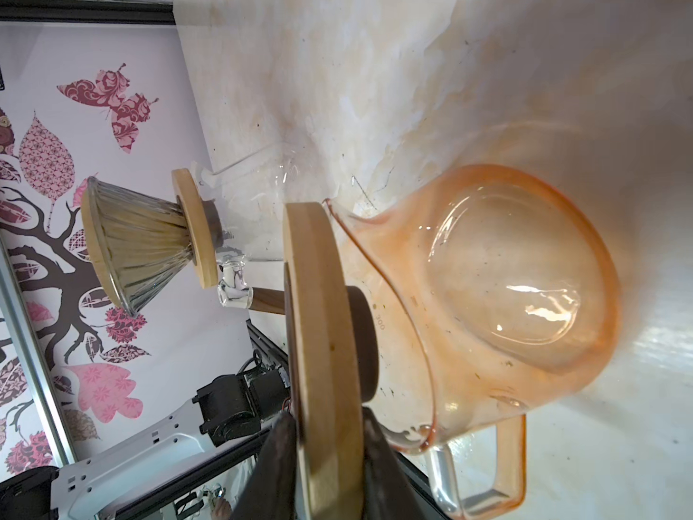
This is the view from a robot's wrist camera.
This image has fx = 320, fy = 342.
In this image, would the orange carafe at pixel (537, 306) be right or left of the wooden disc at pixel (185, 189)?
Answer:
right
Destination is the orange carafe at pixel (537, 306). Moving the wooden disc at pixel (185, 189) there: closer to the camera or farther from the camera?
Answer:
closer
In the frame, which way do you look from the wooden disc at pixel (185, 189) to find the orange carafe at pixel (537, 306): down or up?
Answer:
down
